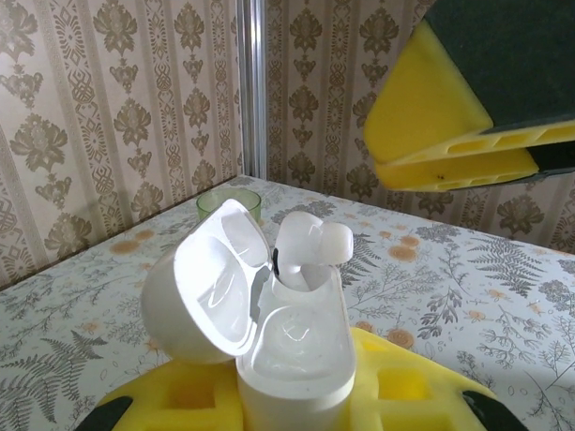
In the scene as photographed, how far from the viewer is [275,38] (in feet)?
2.372

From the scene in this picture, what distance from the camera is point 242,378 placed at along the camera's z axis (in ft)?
0.192

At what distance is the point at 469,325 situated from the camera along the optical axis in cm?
40.4

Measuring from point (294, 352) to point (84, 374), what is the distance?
0.357 m

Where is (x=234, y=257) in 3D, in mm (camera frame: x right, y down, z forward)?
(-12, 9, 80)

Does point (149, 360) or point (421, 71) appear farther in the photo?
point (149, 360)

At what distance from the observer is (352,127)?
0.708 metres

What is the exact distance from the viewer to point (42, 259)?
50.0cm

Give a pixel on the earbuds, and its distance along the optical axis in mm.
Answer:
(310, 248), 93 mm

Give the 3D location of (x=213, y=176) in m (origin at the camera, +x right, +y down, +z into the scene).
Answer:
(-0.155, -0.081, 0.767)

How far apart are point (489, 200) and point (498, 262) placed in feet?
0.498

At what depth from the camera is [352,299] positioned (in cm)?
44.2

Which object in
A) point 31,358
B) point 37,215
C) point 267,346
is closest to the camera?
point 267,346

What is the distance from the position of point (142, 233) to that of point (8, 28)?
0.304 metres

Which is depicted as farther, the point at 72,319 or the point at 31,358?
the point at 72,319

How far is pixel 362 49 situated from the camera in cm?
64.3

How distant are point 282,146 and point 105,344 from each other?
551mm

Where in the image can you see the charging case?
[296,349]

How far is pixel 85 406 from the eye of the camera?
12.25 inches
